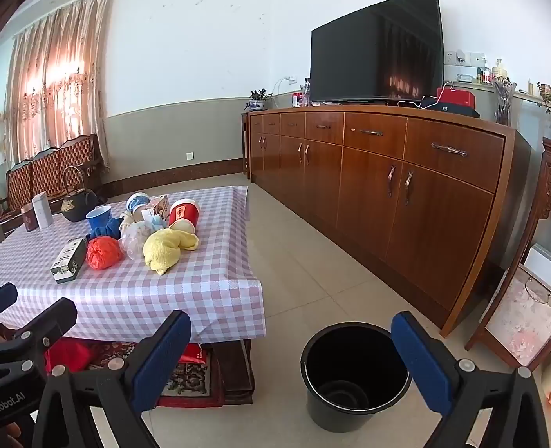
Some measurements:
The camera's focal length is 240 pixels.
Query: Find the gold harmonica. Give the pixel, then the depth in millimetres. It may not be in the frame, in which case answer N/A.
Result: N/A
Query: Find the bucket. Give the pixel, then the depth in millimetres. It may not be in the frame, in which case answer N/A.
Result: (352,376), 565 millimetres
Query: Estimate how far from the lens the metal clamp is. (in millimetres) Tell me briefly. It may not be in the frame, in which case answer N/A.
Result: N/A
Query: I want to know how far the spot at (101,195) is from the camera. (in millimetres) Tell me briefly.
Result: Somewhere near 2275 millimetres.
